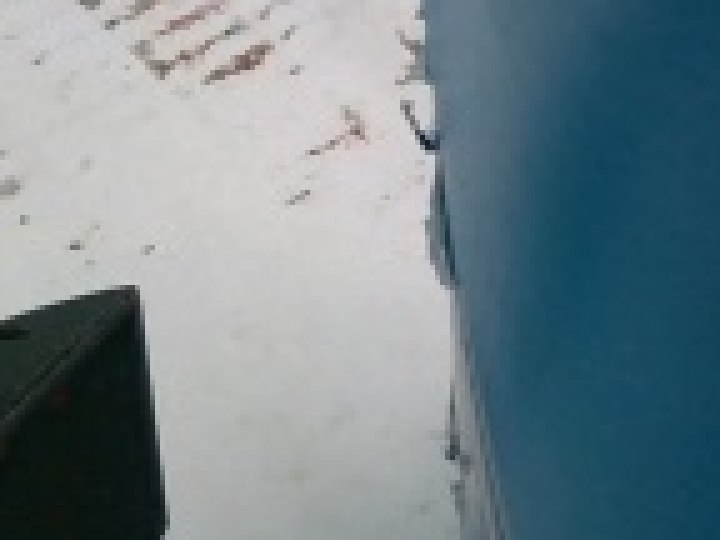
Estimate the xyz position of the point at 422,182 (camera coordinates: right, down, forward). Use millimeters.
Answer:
(13, -17, 211)

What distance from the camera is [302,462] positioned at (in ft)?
0.573

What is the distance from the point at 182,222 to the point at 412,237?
4.4 cm

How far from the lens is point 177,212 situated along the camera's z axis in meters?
0.215

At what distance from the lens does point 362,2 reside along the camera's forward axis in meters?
0.251

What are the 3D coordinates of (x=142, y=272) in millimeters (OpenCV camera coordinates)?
(-38, 0, 206)

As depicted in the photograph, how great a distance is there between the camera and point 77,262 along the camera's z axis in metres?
0.210

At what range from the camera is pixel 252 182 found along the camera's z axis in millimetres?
218

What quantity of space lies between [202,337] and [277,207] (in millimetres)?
32

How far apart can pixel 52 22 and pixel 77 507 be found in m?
0.194

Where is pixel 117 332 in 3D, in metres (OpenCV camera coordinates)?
(-0.019, 0.005, 0.091)

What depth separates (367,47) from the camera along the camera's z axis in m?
0.240

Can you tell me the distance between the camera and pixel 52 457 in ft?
0.268

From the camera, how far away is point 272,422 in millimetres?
181

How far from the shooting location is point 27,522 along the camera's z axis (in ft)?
0.260
